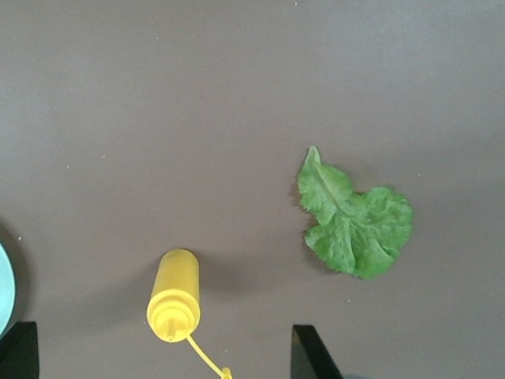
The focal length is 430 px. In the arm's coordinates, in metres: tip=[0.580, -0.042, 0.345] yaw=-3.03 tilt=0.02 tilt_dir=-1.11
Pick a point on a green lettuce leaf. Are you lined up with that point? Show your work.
Green lettuce leaf: at (362, 231)
Spot straight below the gripper: (186, 198)
Gap right in the image ≈ 0.207 m
Gap up in the image ≈ -0.042 m
Image right, in the arm's axes = (cos(yaw), sin(yaw)) = (cos(-3.03), sin(-3.03)) = (-0.994, -0.111)
Image up, in the arm's axes = (-sin(yaw), cos(yaw)) = (0.111, -0.994)
Move = gap right × image right + gap up × image up = 0.207 × (-0.994, -0.111) + (-0.042) × (0.111, -0.994) = (-0.210, 0.019) m
Target = tip + move = (0.580, -0.042) + (-0.210, 0.019) = (0.370, -0.023) m
Length of the move = √((-0.210)² + 0.019²) = 0.211 m
Lined up (within 0.02 m)? 0.211 ≥ 0.02, so no
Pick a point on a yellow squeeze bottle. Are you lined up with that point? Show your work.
Yellow squeeze bottle: at (173, 309)
Spot straight below the gripper: (186, 198)
Gap right in the image ≈ -0.010 m
Gap up in the image ≈ -0.074 m
Image right, in the arm's axes = (cos(yaw), sin(yaw)) = (cos(-3.03), sin(-3.03)) = (-0.994, -0.111)
Image up, in the arm's axes = (-sin(yaw), cos(yaw)) = (0.111, -0.994)
Move = gap right × image right + gap up × image up = -0.010 × (-0.994, -0.111) + (-0.074) × (0.111, -0.994) = (0.002, 0.075) m
Target = tip + move = (0.580, -0.042) + (0.002, 0.075) = (0.582, 0.033) m
Length of the move = √(0.002² + 0.075²) = 0.075 m
Lined up (within 0.02 m)? 0.075 ≥ 0.02, so no
